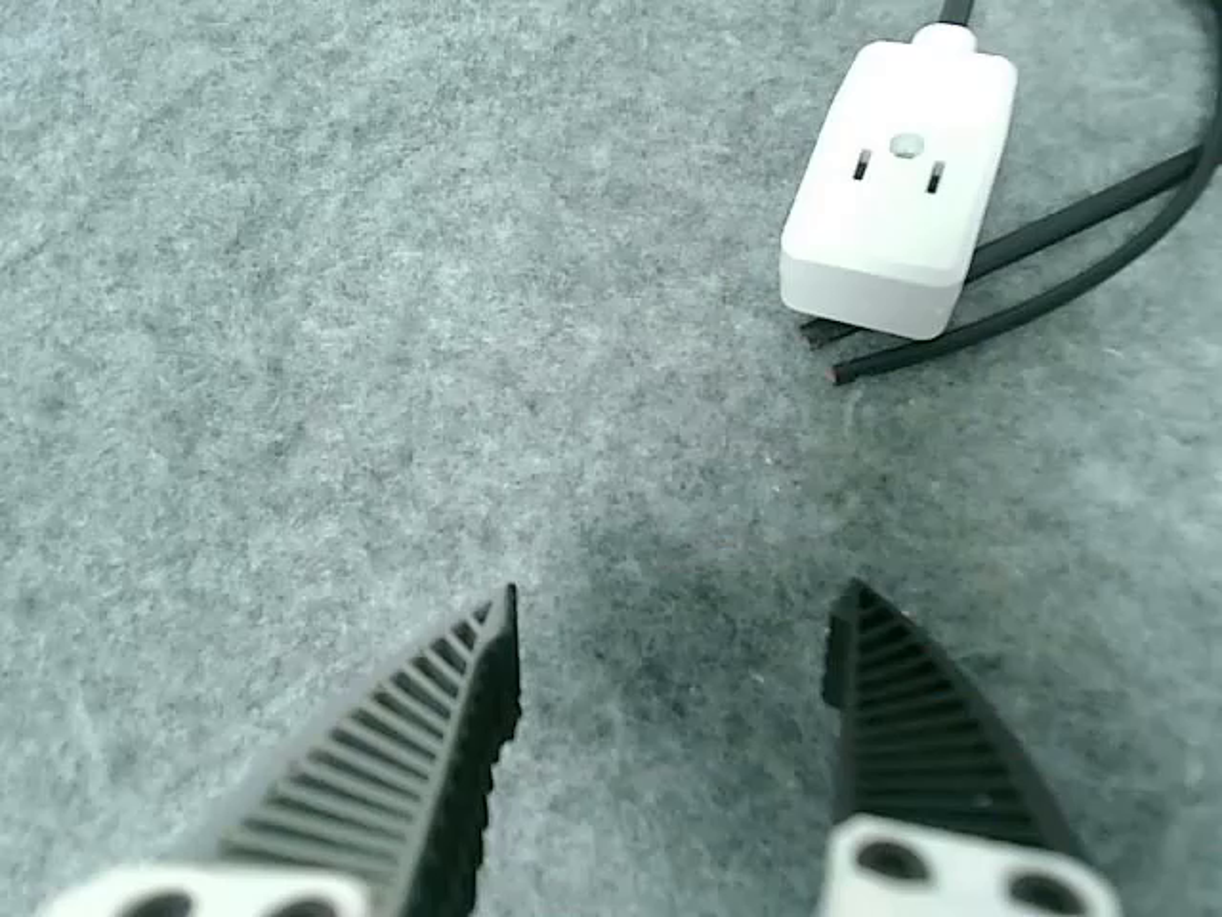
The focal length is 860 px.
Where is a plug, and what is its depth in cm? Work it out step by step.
Location: (884, 220)
Endpoints: (816, 149), (986, 202)
Size in pixels = √((986 - 816)² + (202 - 149)²) = 178 px
True size ≈ 2.8 cm
Distance = focal length × true size / size in pixels = 860 × 2.8 / 178 = 13.5 cm
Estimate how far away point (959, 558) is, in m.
0.145
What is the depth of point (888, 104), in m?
0.145
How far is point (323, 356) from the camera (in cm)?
17.4
